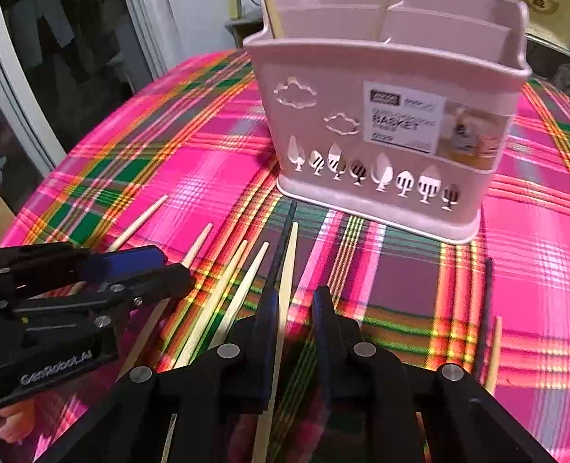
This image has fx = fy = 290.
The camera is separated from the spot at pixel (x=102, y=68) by 2.14 metres.
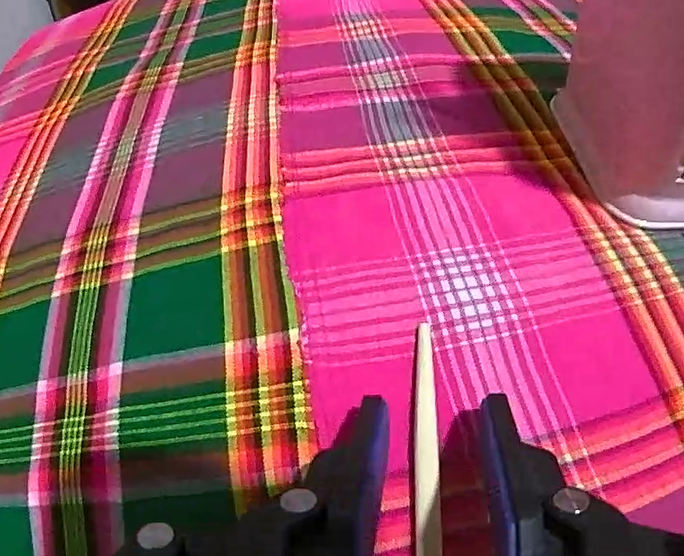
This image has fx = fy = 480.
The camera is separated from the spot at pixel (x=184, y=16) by 0.32 metres.
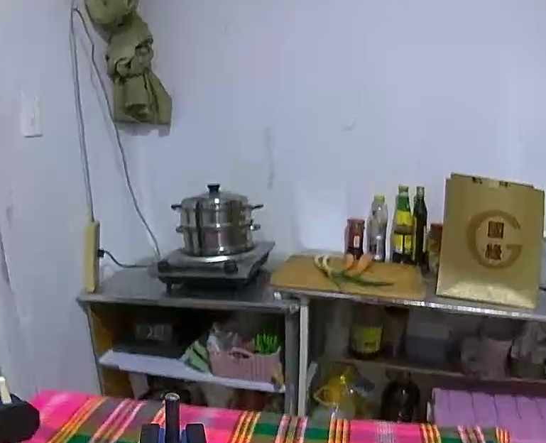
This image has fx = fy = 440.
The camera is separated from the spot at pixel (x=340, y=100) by 1.53 metres.
